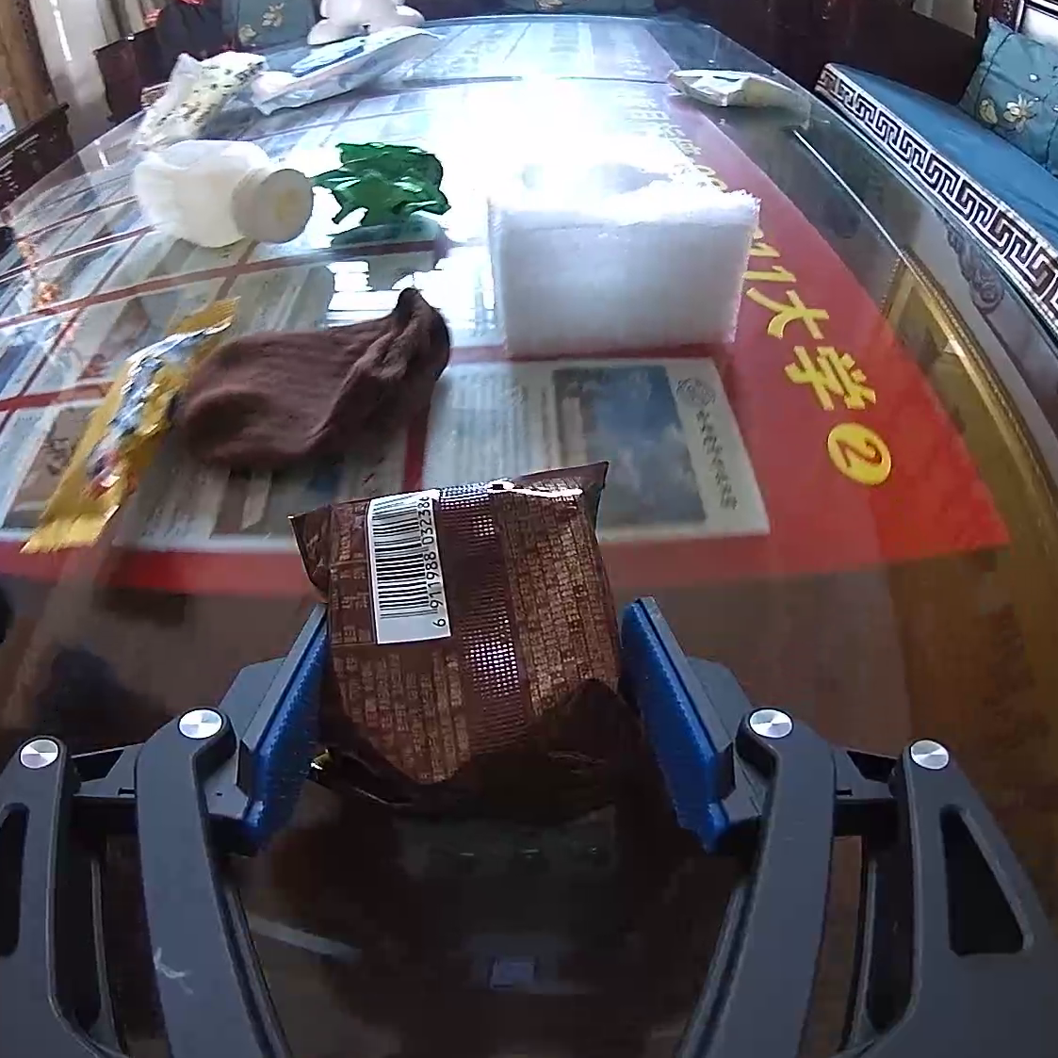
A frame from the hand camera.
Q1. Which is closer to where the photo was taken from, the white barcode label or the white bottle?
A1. The white barcode label is in front.

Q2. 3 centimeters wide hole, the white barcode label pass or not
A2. Yes

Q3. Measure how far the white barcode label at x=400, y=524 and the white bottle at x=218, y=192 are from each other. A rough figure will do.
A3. approx 23 centimeters

